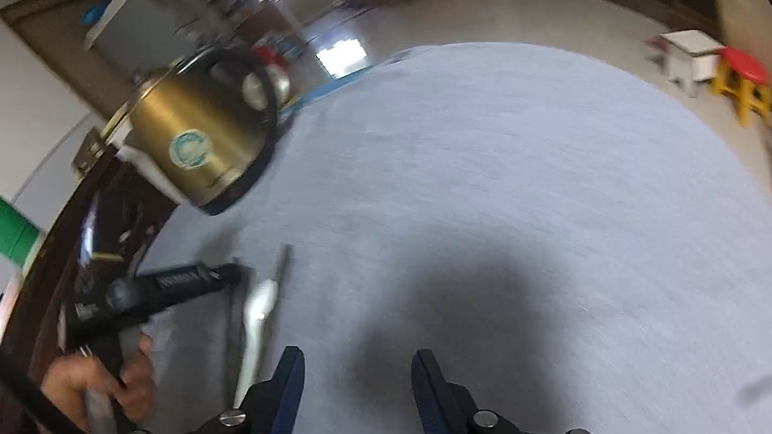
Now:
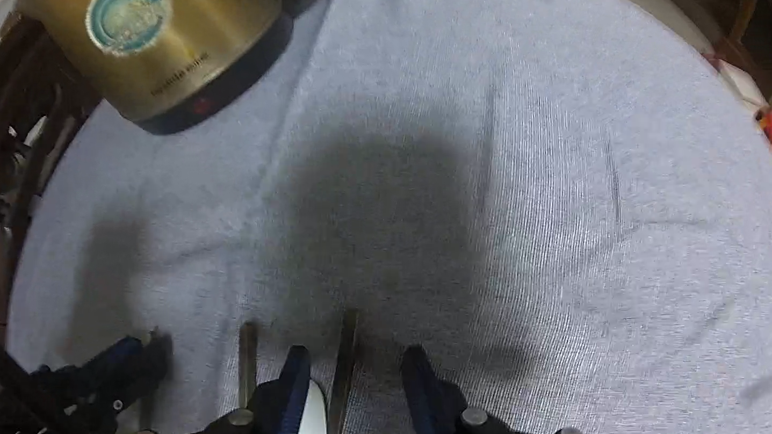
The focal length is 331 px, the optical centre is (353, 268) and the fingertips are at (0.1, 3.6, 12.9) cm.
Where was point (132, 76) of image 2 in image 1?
[196, 178]
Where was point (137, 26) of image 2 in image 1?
[196, 154]
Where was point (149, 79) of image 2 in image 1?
[205, 180]
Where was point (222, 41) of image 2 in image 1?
[238, 158]
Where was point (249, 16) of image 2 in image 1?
[249, 144]
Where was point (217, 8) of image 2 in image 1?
[232, 142]
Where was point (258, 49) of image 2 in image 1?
[257, 160]
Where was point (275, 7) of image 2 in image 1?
[262, 137]
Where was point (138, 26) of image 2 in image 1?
[197, 154]
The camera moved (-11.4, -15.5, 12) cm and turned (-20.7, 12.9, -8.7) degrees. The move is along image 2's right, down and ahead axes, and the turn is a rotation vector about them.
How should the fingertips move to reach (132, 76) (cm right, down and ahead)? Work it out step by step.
In image 1: (196, 178)
Lens distortion: too large to triangulate
Depth by eye ≈ 15.0 cm
Right of the camera ≈ -14.3 cm
Down from the camera ≈ -12.4 cm
From the fingertips = (right, down, depth) - fingertips = (-14.3, -12.4, 15.0) - (0.1, 3.6, 12.9) = (-14.4, -16.0, 2.1) cm
Between the fingers? no
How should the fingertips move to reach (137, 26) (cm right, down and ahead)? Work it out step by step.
In image 1: (196, 154)
Lens distortion: too large to triangulate
Depth by eye ≈ 11.9 cm
Right of the camera ≈ -12.4 cm
Down from the camera ≈ -14.0 cm
From the fingertips = (right, down, depth) - fingertips = (-12.4, -14.0, 11.9) - (0.1, 3.6, 12.9) = (-12.5, -17.6, -1.0) cm
Between the fingers? no
